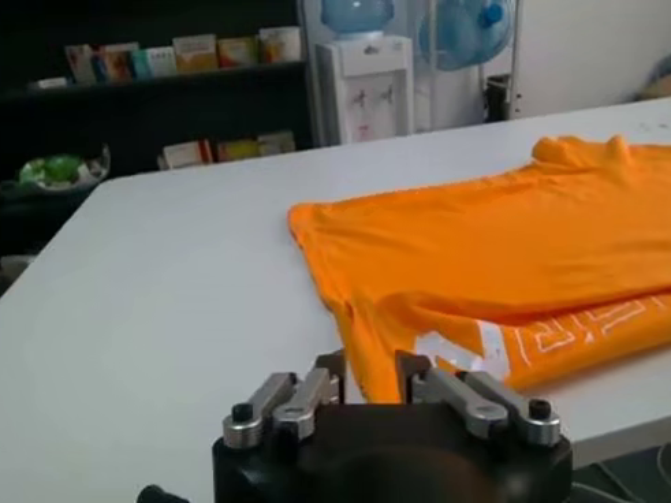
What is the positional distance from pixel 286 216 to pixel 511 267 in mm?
261

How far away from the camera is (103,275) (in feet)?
1.47

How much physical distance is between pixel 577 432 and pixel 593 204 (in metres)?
0.30

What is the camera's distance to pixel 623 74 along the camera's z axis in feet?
7.14

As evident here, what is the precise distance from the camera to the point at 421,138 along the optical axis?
2.421ft

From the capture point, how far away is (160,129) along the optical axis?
6.159 ft

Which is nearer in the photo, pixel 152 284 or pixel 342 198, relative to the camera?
pixel 152 284

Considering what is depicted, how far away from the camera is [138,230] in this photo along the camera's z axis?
0.54 m

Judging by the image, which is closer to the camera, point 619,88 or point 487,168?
point 487,168

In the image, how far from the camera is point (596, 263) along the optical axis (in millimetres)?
361

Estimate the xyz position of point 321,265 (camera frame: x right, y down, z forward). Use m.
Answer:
(-0.012, 0.013, 0.399)

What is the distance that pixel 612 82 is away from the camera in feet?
7.17

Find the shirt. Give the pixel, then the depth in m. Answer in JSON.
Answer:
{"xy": [556, 245], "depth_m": 0.395}

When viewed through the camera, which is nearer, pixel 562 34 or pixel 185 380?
pixel 185 380

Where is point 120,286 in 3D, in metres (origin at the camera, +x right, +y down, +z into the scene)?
(-0.199, 0.033, 0.425)

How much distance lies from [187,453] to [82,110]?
6.276 feet

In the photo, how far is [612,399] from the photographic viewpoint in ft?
0.81

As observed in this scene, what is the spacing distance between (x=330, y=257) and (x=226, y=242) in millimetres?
130
